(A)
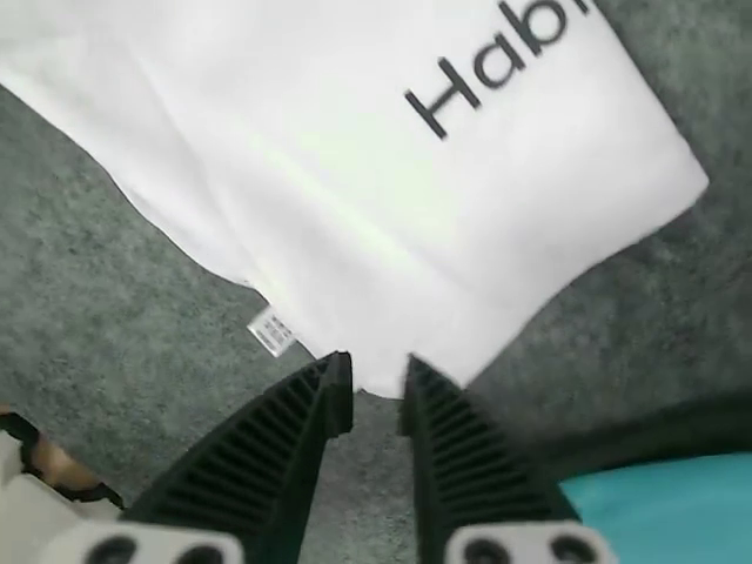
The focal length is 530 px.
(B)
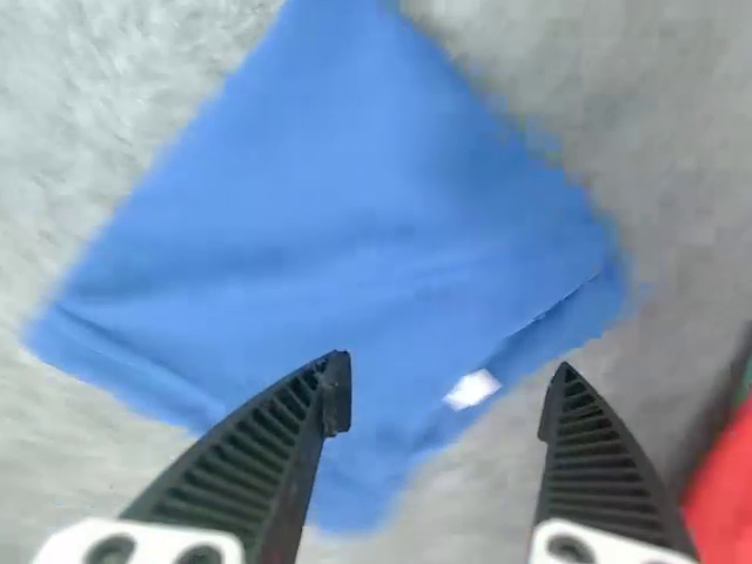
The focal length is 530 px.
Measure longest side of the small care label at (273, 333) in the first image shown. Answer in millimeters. 19 mm
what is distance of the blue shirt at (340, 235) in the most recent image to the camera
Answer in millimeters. 209 mm
